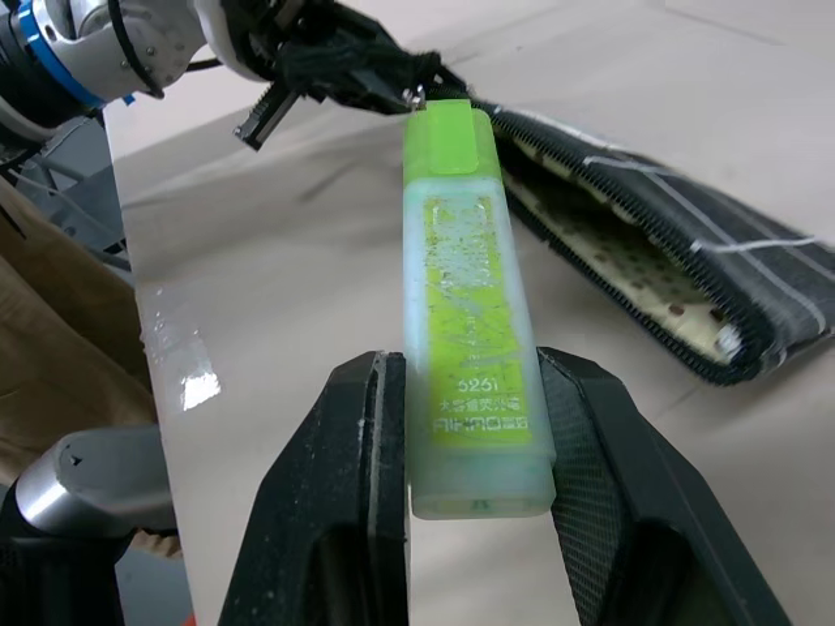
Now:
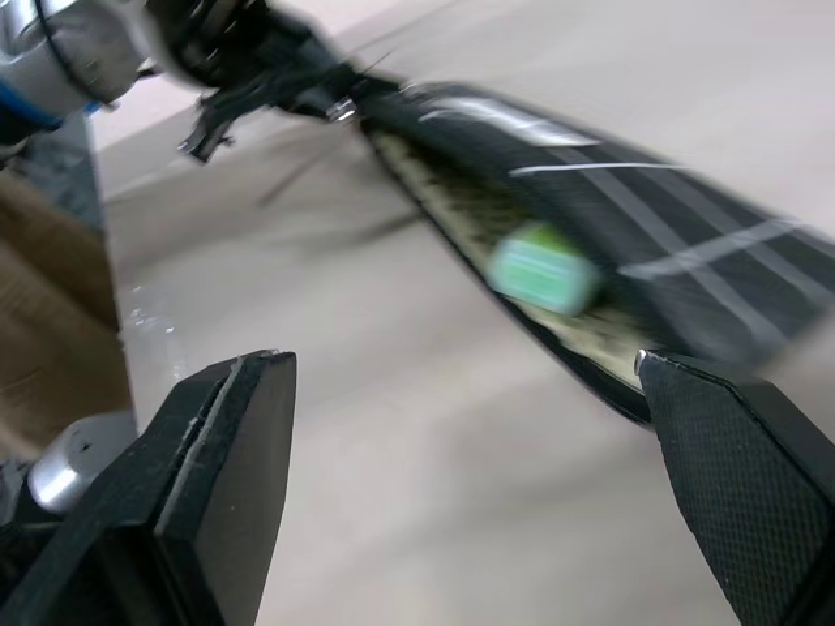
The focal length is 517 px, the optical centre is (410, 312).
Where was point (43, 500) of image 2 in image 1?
[29, 514]
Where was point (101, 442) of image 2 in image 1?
[93, 459]
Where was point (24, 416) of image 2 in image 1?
[2, 434]
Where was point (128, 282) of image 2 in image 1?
[150, 283]
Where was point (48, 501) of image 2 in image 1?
[35, 516]
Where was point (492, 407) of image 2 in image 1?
hidden
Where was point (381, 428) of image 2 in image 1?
hidden
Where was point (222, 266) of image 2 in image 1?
[253, 270]
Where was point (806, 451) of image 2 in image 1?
on the gripper
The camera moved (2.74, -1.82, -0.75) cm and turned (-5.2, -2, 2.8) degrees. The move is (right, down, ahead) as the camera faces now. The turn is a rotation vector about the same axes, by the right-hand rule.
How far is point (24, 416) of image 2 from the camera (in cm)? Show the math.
Match in image 1: (2, 434)
Lens distortion: small
Corrected for the turn = (2, 434) rotated by (5.2, 2, -2.8) degrees = (43, 401)
Disparity in x = 43 - 24 = 19 px
Pixels from centre = 43 - 410 = -367 px
Depth = (focal length * move right - pixels from centre * move ahead) / disparity = (517 * 2.74 - (-367) * (-0.75)) / 19 = (1416.58 - 275.25) / 19 = 1141.33 / 19 = 60.1 cm
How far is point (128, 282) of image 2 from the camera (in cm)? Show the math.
Match in image 1: (150, 283)
Lens distortion: small
Corrected for the turn = (150, 283) rotated by (5.2, 2, -2.8) degrees = (168, 249)
Disparity in x = 168 - 128 = 40 px
Pixels from centre = 168 - 410 = -242 px
Depth = (focal length * move right - pixels from centre * move ahead) / disparity = (517 * 2.74 - (-242) * (-0.75)) / 40 = (1416.58 - 181.5) / 40 = 1235.08 / 40 = 30.9 cm
